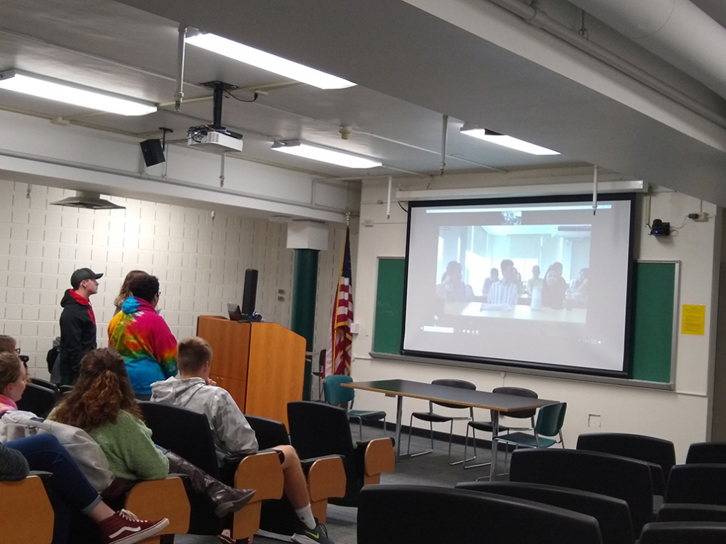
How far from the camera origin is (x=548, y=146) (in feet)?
15.9

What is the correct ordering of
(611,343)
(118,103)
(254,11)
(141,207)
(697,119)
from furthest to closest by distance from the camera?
(141,207), (611,343), (118,103), (697,119), (254,11)

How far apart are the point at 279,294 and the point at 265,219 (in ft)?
3.70

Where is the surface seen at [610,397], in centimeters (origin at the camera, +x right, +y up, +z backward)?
(240, -122, -740)

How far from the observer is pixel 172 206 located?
9.55 meters

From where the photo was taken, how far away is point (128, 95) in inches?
240

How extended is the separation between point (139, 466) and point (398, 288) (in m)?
6.19

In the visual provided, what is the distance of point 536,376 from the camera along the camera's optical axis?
790 centimetres

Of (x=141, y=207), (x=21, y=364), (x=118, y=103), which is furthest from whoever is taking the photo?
(x=141, y=207)

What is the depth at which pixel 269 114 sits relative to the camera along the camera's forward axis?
6.41m

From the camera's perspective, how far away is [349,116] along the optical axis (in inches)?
249

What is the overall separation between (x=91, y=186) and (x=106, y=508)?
509cm

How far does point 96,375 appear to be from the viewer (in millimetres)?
3160

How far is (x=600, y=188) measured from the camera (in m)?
7.40

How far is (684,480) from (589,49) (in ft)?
6.26

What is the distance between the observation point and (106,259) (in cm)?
888

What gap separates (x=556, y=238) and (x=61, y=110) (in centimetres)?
492

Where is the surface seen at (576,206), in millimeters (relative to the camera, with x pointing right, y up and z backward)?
(2171, 663, -7754)

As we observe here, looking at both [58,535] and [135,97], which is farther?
[135,97]

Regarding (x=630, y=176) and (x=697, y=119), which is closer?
(x=697, y=119)

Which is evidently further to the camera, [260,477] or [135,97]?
[135,97]

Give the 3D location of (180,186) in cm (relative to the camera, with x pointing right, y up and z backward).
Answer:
(-188, 89, -786)

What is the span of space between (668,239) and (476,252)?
2.07 meters
